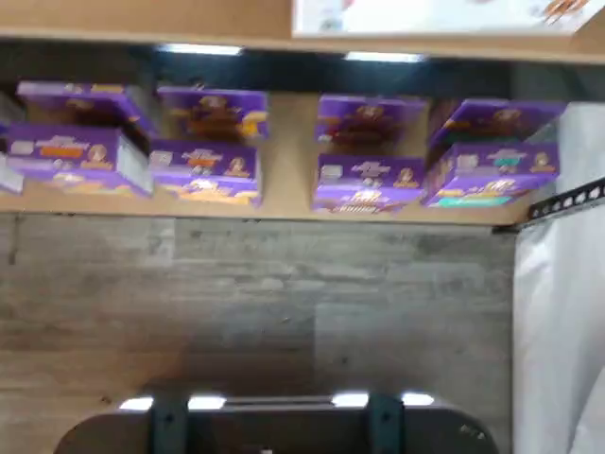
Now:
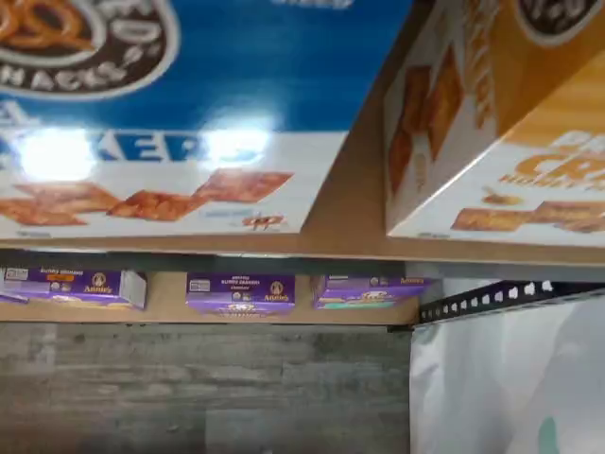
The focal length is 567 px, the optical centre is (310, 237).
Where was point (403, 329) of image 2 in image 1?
[508, 230]
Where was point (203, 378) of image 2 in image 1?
[312, 274]
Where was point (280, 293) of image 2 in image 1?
[409, 179]
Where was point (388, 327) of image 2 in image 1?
[493, 229]
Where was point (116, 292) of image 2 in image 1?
[253, 176]
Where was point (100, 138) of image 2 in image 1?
out of view
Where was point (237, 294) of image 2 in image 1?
[368, 180]
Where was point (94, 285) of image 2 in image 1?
[232, 169]
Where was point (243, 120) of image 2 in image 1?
out of view
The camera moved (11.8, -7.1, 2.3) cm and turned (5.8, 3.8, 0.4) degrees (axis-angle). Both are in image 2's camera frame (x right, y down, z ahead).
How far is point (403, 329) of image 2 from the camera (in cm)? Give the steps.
Match in image 1: (508, 230)
Lens distortion: small
Corrected for the turn = (508, 230) rotated by (-5.8, -3.8, -0.4) degrees = (467, 286)
Disparity in x = 467 - 403 = 64 px
Pixels from centre = 467 - 310 = 157 px
Depth = (focal length * move right - pixels from centre * move ahead) / disparity = (567 * 11.8 - 157 * 2.3) / 64 = (6690.6 - 361.1) / 64 = 6329.5 / 64 = 98.9 cm
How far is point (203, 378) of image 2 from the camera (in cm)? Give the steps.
Match in image 1: (312, 274)
Lens distortion: small
Corrected for the turn = (312, 274) rotated by (-5.8, -3.8, -0.4) degrees = (275, 332)
Disparity in x = 275 - 203 = 72 px
Pixels from centre = 275 - 310 = -35 px
Depth = (focal length * move right - pixels from centre * move ahead) / disparity = (567 * 11.8 - (-35) * 2.3) / 72 = (6690.6 - (-80.5)) / 72 = 6771.1 / 72 = 94.0 cm
